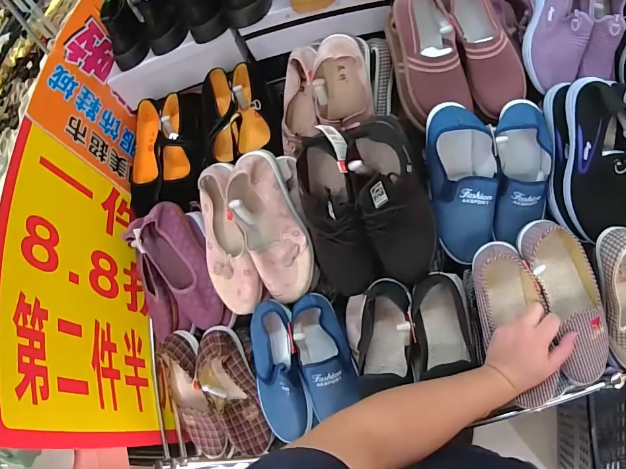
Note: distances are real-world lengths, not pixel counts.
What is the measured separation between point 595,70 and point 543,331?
0.44 meters

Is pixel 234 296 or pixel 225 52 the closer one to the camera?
pixel 234 296

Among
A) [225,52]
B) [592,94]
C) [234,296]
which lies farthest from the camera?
[225,52]

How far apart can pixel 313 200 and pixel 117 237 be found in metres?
0.42

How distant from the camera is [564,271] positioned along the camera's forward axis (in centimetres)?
47.7

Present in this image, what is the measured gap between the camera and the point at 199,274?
0.67 metres

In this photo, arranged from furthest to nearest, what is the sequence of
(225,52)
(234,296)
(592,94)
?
(225,52), (234,296), (592,94)

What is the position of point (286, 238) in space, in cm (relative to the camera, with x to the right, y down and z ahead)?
(-4.0, 0.5, 61.6)

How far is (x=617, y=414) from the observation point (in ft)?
3.20

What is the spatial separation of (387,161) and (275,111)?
30.2cm

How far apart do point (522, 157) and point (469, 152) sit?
0.09m

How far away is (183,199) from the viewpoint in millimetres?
900

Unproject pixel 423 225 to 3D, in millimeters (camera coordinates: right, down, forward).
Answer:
(147, -12, 529)

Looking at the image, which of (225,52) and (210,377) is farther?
(225,52)

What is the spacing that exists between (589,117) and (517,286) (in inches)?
10.05

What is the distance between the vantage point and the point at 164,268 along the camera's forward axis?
668mm

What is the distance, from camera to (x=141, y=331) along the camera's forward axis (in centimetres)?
72.0

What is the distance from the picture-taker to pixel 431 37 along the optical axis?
55.5cm

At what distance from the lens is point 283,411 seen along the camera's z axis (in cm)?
60.6

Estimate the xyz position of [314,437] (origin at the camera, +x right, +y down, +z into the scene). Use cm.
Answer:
(-0.6, 18.6, 34.4)

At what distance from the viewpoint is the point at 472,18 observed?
53.0 centimetres

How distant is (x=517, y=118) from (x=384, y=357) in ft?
1.30
